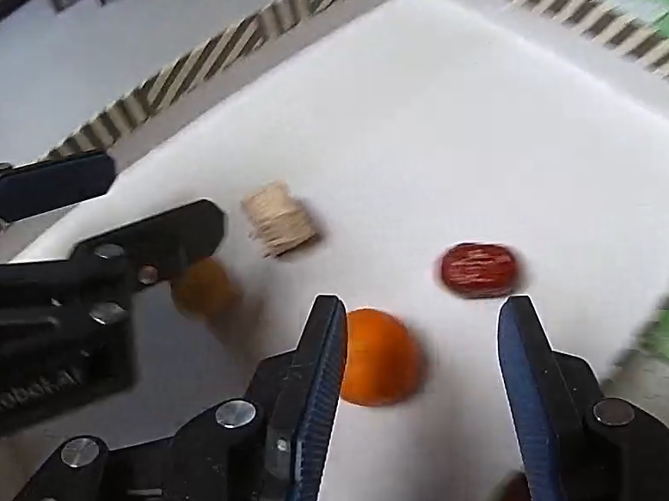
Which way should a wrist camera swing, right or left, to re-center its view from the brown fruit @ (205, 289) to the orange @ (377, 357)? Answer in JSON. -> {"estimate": "right"}
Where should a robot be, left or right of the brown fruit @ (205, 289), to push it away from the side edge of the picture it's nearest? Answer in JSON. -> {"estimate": "left"}
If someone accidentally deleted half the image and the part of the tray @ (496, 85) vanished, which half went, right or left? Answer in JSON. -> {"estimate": "right"}
